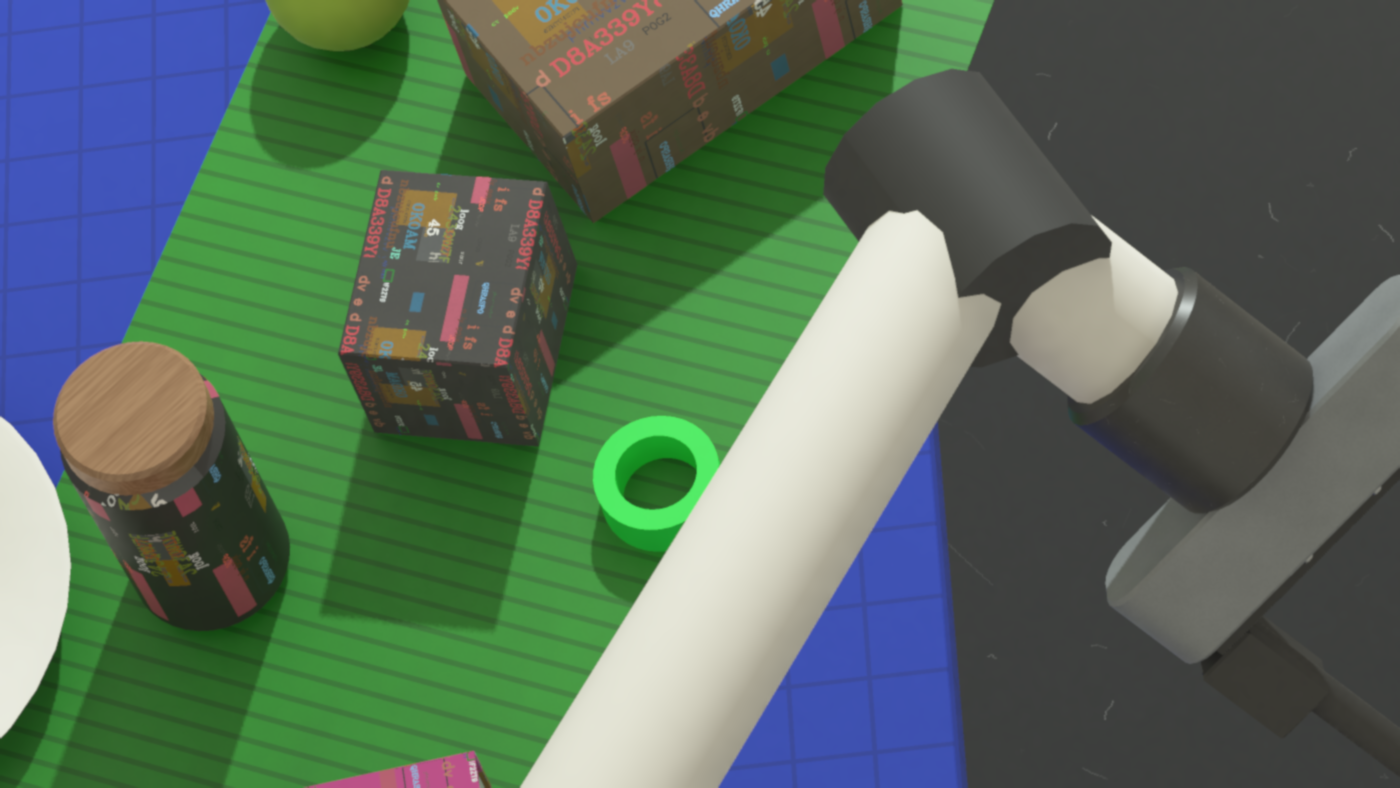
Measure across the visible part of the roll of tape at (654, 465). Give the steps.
Physical size ~ 5.1 cm
Endpoints: (614, 532), (683, 420)
Size in the image = sqrt((683 - 614)**2 + (532 - 420)**2) = 132 px
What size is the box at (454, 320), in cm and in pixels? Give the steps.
Physical size ~ 10.4 cm
Endpoints: (430, 436), (485, 178)
Size in the image = sqrt((485 - 430)**2 + (436 - 178)**2) = 264 px
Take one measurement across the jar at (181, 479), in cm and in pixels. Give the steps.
Physical size ~ 6.2 cm
Endpoints: (98, 527), (243, 444)
Size in the image = sqrt((243 - 98)**2 + (527 - 444)**2) = 167 px
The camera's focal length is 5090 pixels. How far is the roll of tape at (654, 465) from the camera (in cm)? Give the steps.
Depth = focal length * physical size / size in the image = 5090 * 5.1 / 132 = 196.7 cm
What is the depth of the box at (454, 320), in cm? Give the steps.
Depth = focal length * physical size / size in the image = 5090 * 10.4 / 264 = 200.5 cm
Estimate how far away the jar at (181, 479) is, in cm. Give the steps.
Depth = focal length * physical size / size in the image = 5090 * 6.2 / 167 = 189.0 cm
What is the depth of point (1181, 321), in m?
1.670
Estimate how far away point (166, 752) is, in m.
1.943
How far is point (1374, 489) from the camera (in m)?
1.699
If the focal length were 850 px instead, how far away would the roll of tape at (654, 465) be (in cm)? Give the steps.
Depth = focal length * physical size / size in the image = 850 * 5.1 / 132 = 32.8 cm
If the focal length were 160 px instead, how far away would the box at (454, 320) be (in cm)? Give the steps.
Depth = focal length * physical size / size in the image = 160 * 10.4 / 264 = 6.3 cm
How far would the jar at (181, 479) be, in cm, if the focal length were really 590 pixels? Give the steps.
Depth = focal length * physical size / size in the image = 590 * 6.2 / 167 = 21.9 cm
